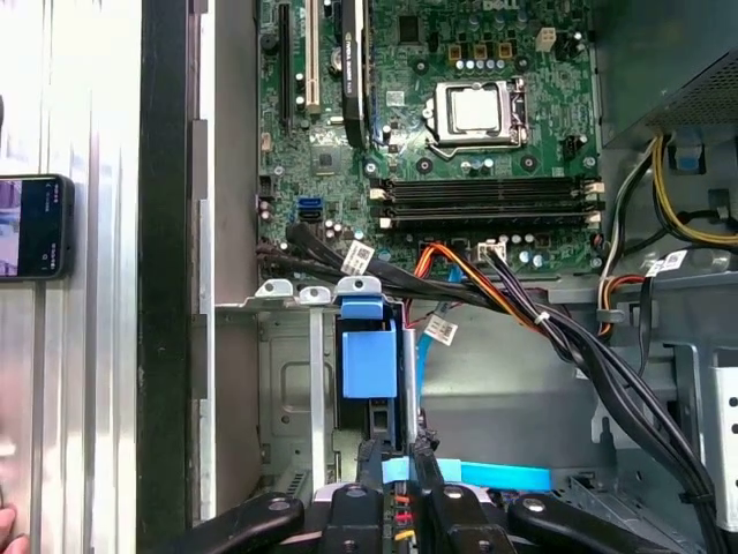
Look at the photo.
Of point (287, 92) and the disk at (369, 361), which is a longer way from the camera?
I think point (287, 92).
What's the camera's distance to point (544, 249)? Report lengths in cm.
About 32.4 cm.
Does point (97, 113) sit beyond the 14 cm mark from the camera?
Yes.
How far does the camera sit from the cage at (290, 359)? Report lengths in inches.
About 13.3 in from the camera.
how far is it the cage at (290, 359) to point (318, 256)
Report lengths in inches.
I'd say 4.1 in.
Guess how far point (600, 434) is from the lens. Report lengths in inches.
About 10.8 in from the camera.
